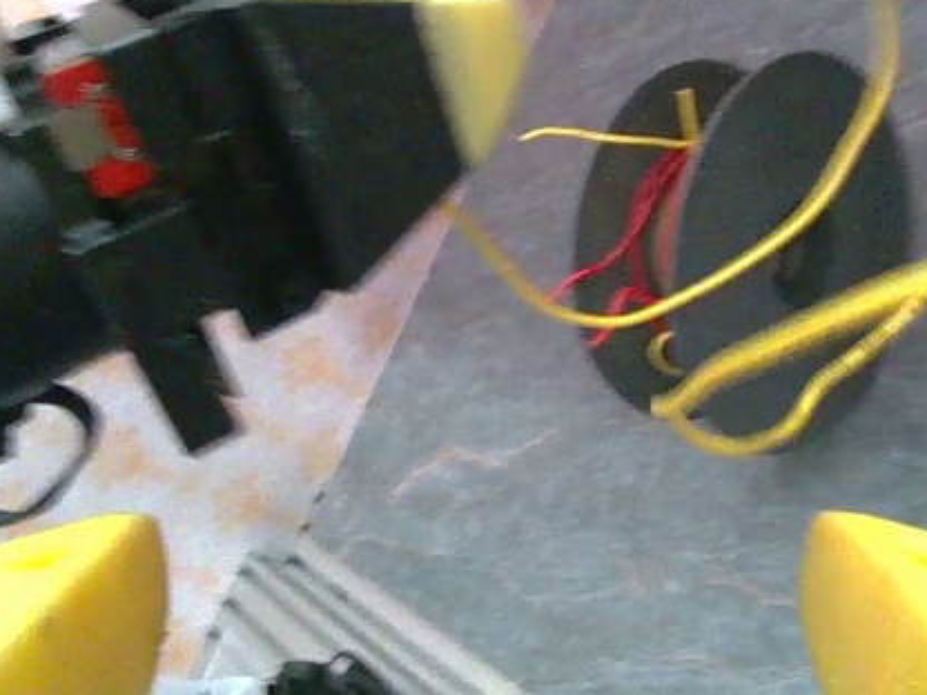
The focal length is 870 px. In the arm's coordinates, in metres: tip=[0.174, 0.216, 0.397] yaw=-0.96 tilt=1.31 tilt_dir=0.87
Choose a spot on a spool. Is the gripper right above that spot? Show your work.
Spool: pixel (763, 157)
Going straight down, the gripper lands: below the image
Error right in the image: about -0.030 m
Error up in the image: about 0.257 m
Image right, in the arm's axes = (cos(yaw), sin(yaw)) = (cos(-0.96), sin(-0.96)) = (0.574, -0.819)
Image up, in the arm's axes = (-sin(yaw), cos(yaw)) = (0.819, 0.574)
Move = error right * image right + error up * image up = -0.030 * (0.574, -0.819) + 0.257 * (0.819, 0.574) = (0.193, 0.172) m
Target = tip + move = (0.174, 0.216) + (0.193, 0.172) = (0.367, 0.388) m
Distance to move = sqrt(0.193^2 + 0.172^2) = 0.259 m
Lined up (within 0.02 m)? 0.259 >= 0.02, so no
